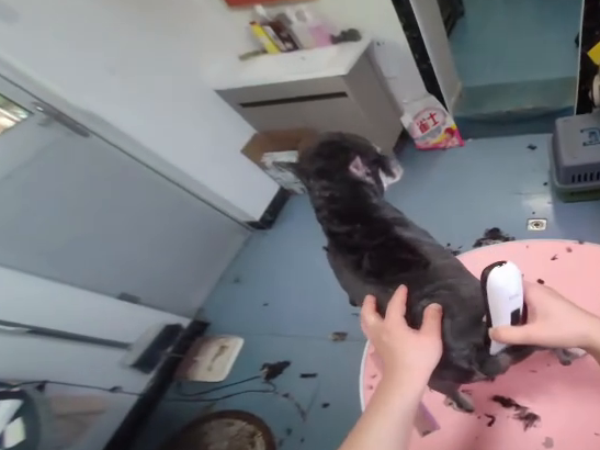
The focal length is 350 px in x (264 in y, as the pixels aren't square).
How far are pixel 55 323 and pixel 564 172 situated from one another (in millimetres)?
2567

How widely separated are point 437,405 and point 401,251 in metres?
0.41

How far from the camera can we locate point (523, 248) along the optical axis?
68.8 centimetres

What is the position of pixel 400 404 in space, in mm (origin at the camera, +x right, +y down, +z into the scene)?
(79, 230, 309)

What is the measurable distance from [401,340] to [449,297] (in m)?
0.09

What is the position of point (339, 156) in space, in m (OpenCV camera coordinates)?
(0.055, -0.126, 0.553)

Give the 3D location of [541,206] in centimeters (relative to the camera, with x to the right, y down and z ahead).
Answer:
(117.4, -19.0, 158.4)

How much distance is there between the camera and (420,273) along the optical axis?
42.6 cm

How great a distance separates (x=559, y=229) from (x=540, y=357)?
130.5 centimetres

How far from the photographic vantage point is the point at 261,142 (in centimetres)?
260.1

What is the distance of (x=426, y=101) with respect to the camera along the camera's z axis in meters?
2.25

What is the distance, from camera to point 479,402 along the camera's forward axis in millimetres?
503

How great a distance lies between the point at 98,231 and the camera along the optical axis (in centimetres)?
235.7

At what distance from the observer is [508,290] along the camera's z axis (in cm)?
26.0

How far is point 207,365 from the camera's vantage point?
7.316 feet

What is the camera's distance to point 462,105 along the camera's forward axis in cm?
228.2
